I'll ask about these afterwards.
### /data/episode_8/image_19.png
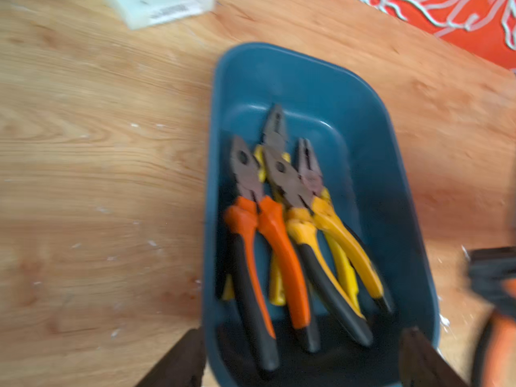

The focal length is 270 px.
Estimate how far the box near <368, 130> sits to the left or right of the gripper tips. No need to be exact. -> Looks like 7 cm right.
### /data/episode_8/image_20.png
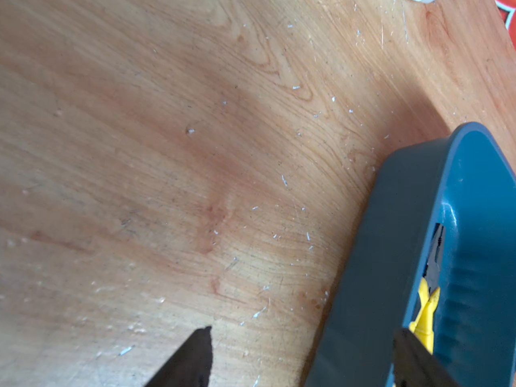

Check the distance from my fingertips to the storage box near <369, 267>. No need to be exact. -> I estimate 9 cm.
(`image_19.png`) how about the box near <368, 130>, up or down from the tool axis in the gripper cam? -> That's a move up.
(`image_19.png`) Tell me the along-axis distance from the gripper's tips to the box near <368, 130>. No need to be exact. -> Around 20 cm to go.
